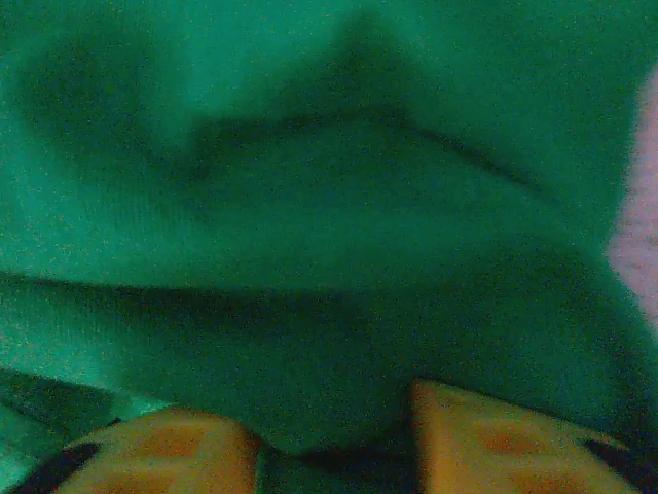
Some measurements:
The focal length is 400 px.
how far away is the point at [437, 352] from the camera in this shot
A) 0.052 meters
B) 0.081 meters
B)
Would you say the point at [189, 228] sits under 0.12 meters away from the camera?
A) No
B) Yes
B)
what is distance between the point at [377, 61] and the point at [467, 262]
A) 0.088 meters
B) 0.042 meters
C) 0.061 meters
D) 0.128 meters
B)
